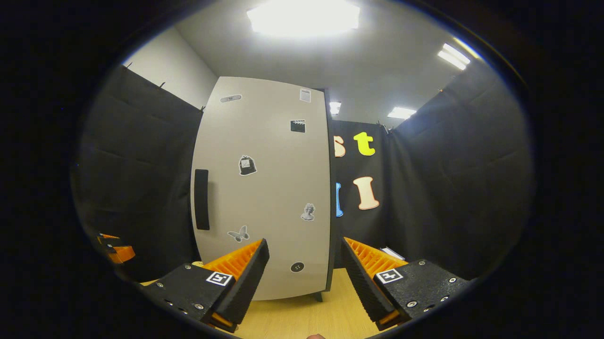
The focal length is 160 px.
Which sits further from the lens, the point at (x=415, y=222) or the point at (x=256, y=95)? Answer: the point at (x=415, y=222)
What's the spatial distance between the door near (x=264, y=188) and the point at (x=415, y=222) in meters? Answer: 1.031 m
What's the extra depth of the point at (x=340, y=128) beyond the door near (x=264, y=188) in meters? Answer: 1.046 m
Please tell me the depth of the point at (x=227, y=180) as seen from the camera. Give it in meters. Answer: 0.323 m
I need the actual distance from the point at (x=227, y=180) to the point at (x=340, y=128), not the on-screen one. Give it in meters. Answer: 1.313 m
